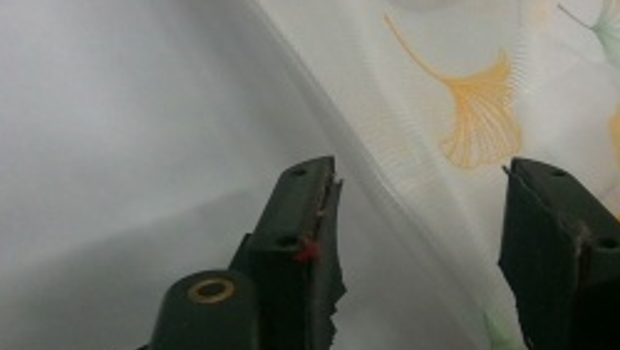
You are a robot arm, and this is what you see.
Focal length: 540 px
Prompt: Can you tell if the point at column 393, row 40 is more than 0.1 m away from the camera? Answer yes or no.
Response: yes

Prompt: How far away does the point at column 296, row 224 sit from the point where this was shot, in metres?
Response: The camera is 0.080 m from the point at column 296, row 224.

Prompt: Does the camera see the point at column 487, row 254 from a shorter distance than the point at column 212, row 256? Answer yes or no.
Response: no

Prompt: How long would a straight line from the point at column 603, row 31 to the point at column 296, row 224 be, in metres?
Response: It's about 0.271 m.

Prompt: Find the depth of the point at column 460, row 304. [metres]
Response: It's 0.164 m away.

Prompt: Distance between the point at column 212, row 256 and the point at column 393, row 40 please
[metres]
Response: The distance is about 0.113 m.

